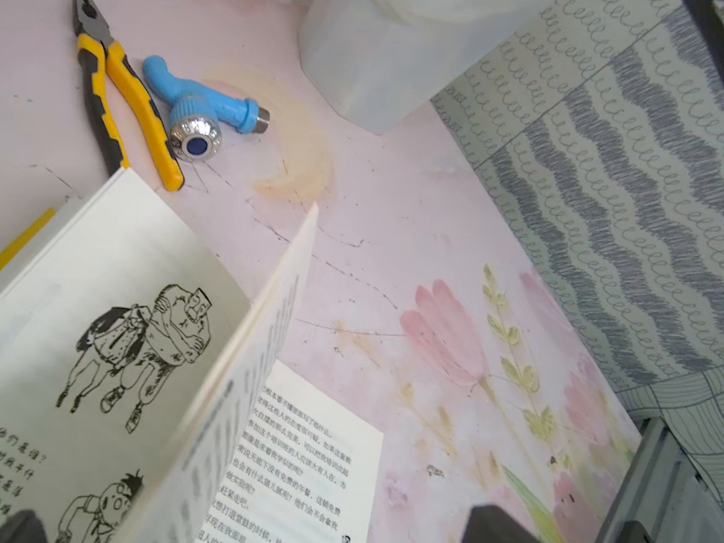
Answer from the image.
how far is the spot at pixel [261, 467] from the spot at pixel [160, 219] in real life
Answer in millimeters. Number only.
145
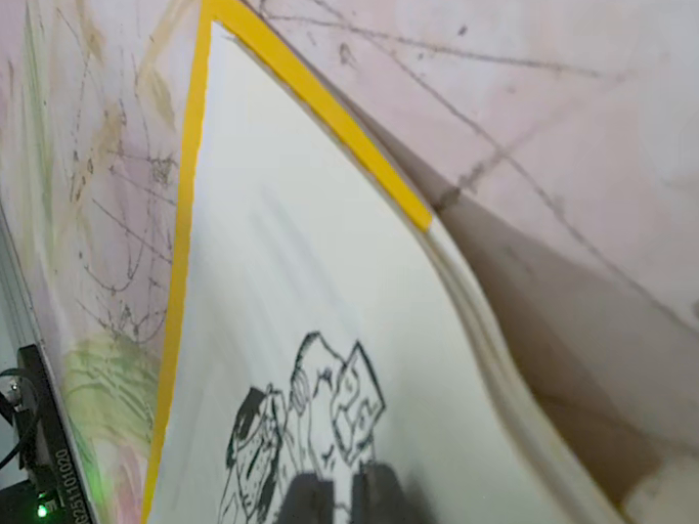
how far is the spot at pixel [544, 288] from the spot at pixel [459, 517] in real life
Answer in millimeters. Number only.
32
